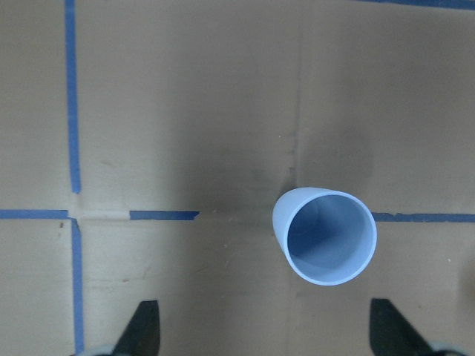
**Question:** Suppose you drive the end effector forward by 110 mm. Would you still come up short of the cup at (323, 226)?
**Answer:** Yes

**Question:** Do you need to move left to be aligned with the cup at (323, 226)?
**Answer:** No

